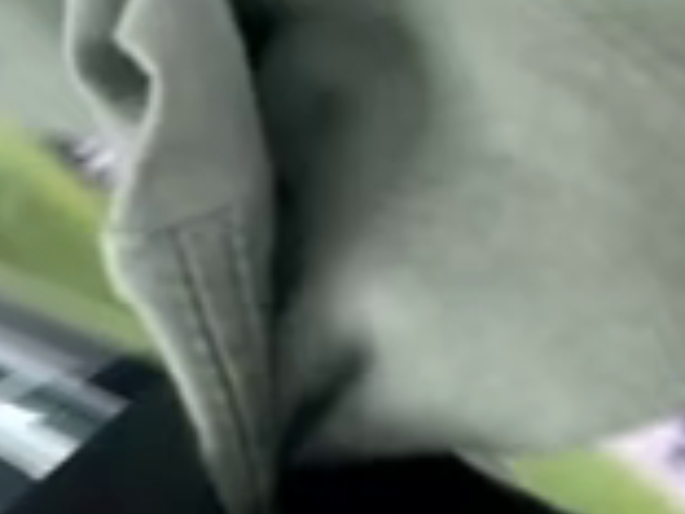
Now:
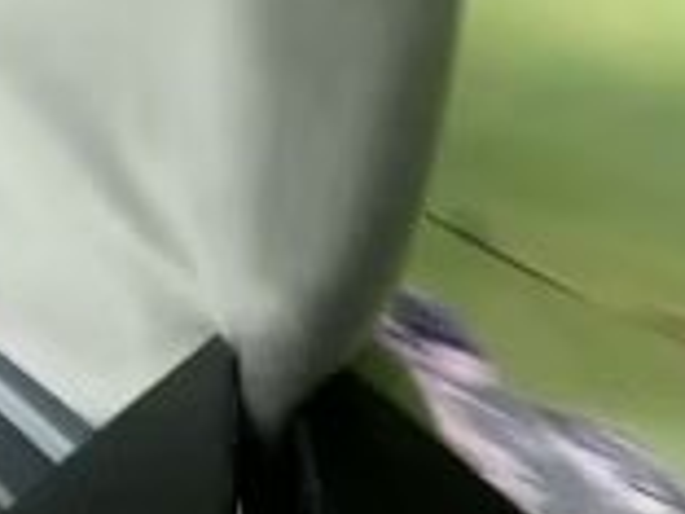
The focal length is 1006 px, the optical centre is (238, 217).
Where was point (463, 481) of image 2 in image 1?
on the gripper
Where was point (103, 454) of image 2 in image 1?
on the gripper
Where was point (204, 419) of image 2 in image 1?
on the gripper
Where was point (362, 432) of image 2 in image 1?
on the gripper
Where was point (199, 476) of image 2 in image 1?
on the gripper
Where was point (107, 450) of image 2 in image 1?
on the gripper
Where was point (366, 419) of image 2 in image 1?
on the gripper
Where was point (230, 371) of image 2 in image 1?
on the gripper
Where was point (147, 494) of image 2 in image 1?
on the gripper
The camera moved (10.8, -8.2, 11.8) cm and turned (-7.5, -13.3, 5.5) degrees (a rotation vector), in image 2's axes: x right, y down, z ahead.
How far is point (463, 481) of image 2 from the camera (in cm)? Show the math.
Same point in image 1: it moves with the camera, so can't triangulate
Estimated depth ≈ 11.1 cm
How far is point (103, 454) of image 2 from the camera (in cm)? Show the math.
Same point in image 1: it moves with the camera, so can't triangulate
Estimated depth ≈ 11.7 cm
